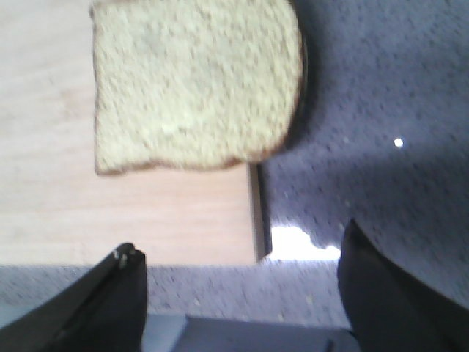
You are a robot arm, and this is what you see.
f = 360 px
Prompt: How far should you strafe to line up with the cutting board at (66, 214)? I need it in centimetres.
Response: 13.2 left

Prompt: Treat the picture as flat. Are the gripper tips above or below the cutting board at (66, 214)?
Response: below

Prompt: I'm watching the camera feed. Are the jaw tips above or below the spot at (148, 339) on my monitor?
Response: above

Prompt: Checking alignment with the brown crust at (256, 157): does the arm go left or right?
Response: right

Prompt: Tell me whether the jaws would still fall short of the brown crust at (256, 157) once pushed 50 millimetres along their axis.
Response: yep

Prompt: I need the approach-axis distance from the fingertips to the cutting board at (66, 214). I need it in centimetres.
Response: 15.1

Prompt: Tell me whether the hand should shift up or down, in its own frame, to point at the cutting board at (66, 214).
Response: down

